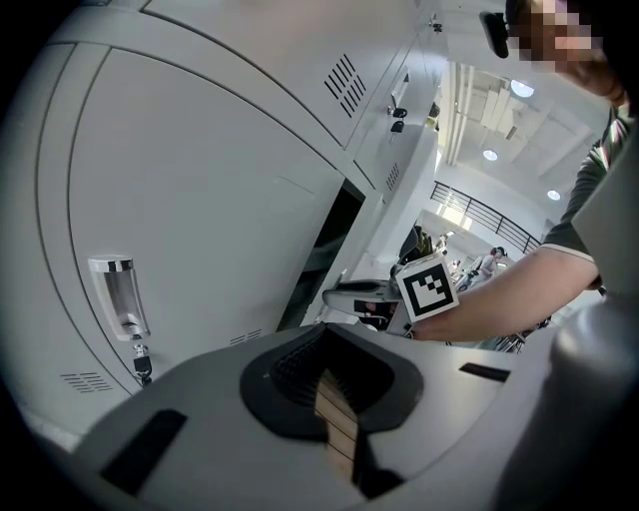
> What's the distance to the point at (229, 240) from the camera position? I need it in inches.
Around 5.6 inches.
> Estimate depth: the point at (391, 174). I need it in inches.
I'd estimate 14.0 inches.
> Which of the point at (407, 159) and the point at (353, 123) is at the greater distance from the camera?
I'd go with the point at (407, 159).
